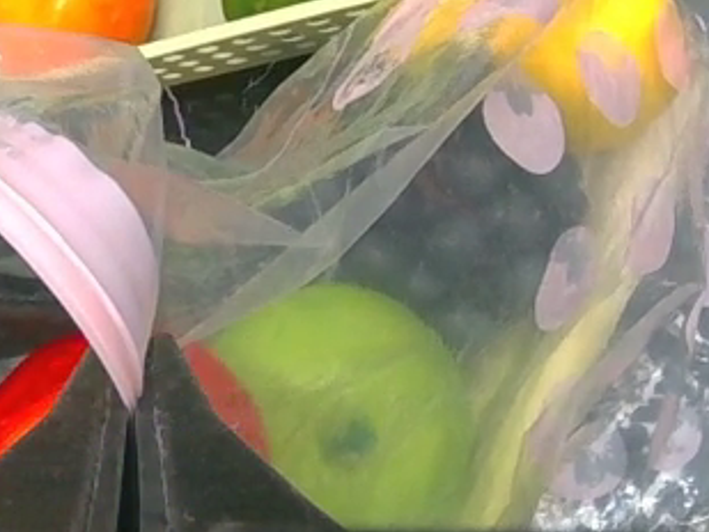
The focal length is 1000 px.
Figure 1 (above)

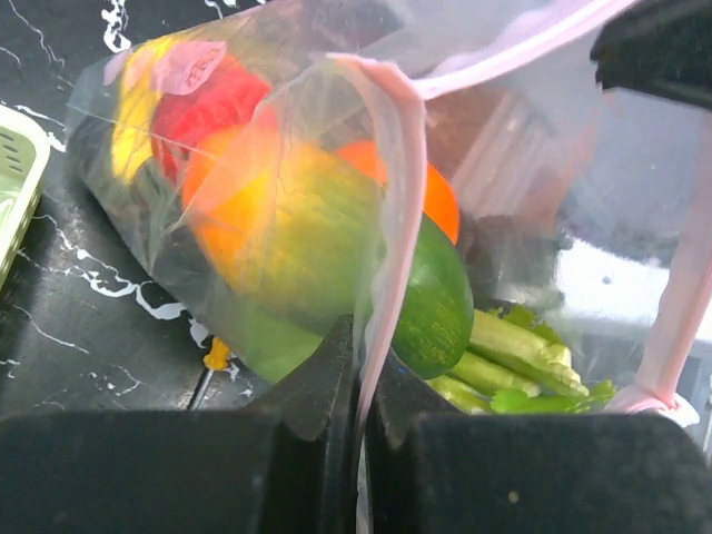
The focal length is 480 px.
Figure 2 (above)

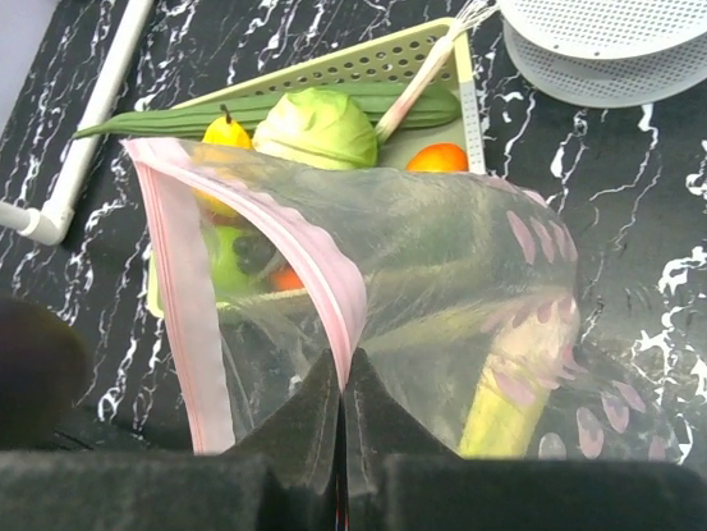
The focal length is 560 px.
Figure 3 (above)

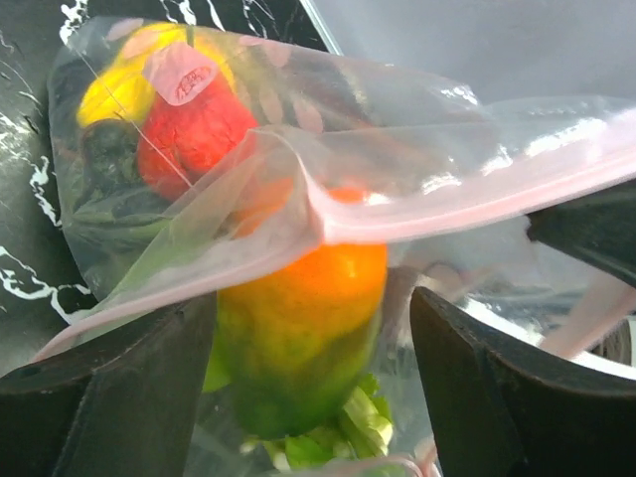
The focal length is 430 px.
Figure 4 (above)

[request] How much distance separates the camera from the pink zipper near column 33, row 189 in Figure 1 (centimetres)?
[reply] 13.8
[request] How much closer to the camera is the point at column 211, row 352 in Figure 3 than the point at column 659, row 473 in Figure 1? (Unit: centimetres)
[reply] 21.9
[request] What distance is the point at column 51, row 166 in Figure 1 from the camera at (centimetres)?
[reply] 14.3
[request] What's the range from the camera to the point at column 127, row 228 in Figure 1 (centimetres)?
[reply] 13.8
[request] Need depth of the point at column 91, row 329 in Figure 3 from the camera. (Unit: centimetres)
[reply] 61.3
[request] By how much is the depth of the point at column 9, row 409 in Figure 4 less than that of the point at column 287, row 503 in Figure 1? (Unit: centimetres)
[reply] 3.6
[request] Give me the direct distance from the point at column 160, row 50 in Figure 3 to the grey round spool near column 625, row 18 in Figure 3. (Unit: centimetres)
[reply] 53.9
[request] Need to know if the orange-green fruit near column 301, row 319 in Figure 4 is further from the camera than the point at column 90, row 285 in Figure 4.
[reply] No.
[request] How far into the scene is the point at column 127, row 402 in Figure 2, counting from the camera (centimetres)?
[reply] 33.6
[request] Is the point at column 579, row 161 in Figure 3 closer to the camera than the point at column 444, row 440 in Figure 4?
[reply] No.
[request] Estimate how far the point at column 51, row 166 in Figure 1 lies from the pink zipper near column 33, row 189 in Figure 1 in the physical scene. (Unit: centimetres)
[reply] 0.7
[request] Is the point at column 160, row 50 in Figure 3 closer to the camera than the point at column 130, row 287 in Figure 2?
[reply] No.
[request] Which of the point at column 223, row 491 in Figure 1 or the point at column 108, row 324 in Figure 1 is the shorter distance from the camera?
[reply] point at column 223, row 491 in Figure 1
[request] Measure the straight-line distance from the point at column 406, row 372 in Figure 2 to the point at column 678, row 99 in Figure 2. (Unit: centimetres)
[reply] 9.2
